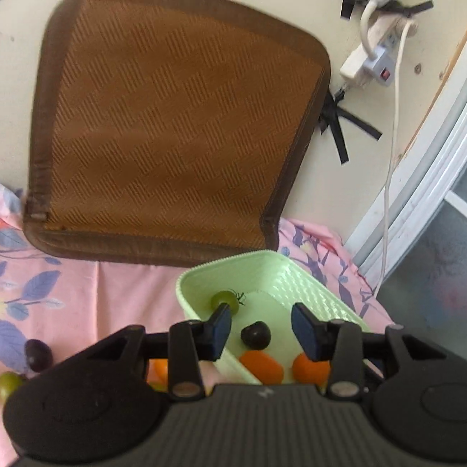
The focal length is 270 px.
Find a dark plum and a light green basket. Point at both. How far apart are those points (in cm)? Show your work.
Dark plum: at (256, 334), depth ≈ 24.4 cm
Light green basket: at (223, 265), depth ≈ 27.0 cm
Offset across the image ≈ 7.2 cm
Depth offset = 27.0 - 24.4 = 2.6 cm
Distance = sqrt(offset across the image^2 + depth offset^2) = sqrt(7.2^2 + 2.6^2) = 7.7 cm
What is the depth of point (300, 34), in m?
0.265
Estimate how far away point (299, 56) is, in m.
0.285
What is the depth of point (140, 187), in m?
0.317
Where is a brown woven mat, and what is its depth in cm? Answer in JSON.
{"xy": [172, 137], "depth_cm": 29.4}
